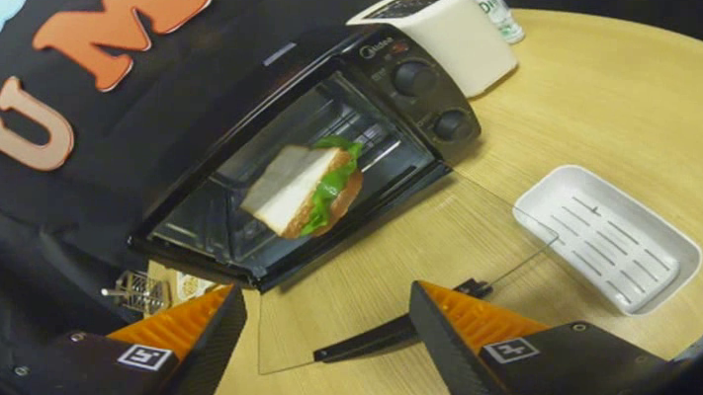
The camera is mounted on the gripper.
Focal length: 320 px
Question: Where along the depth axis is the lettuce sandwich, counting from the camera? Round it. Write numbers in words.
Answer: Thirty-one centimetres.

